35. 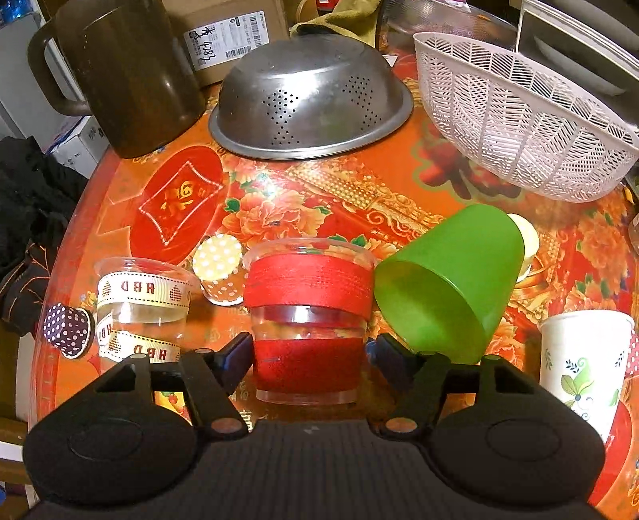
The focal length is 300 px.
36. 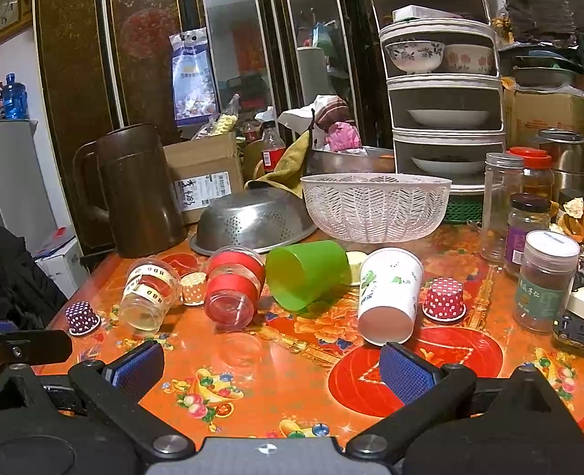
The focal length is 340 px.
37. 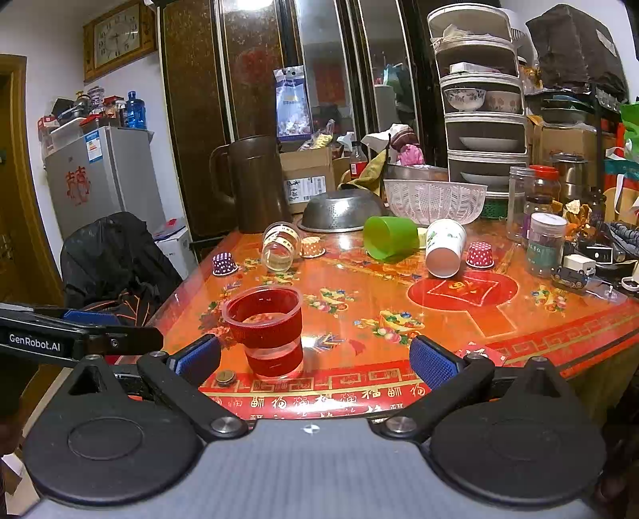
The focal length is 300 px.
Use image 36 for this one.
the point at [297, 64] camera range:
114.2 centimetres.
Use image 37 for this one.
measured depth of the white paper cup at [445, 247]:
37.9 centimetres.
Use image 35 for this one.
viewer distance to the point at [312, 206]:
23.8 centimetres.
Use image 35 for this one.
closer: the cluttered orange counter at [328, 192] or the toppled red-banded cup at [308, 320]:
The toppled red-banded cup.
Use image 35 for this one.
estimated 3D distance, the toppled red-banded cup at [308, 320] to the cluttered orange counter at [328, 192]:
14.6 centimetres.
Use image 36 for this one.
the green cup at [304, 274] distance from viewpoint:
35.1 centimetres.
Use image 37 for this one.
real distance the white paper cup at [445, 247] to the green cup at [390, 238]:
10.6 centimetres.
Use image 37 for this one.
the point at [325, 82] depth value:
116.5 centimetres.
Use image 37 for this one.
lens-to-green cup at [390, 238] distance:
46.6 centimetres.
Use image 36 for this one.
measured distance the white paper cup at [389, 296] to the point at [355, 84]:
112.5 centimetres.
